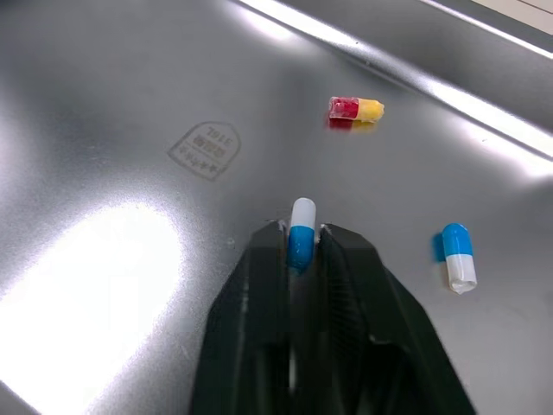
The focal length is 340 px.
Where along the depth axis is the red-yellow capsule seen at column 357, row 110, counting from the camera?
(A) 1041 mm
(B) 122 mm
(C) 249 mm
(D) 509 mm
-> B
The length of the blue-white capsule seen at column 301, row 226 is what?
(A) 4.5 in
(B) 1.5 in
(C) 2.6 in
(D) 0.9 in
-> D
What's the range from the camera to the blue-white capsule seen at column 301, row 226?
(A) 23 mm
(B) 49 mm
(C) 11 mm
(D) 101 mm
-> D
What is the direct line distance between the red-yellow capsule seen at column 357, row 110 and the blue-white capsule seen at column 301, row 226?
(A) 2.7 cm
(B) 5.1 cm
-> B
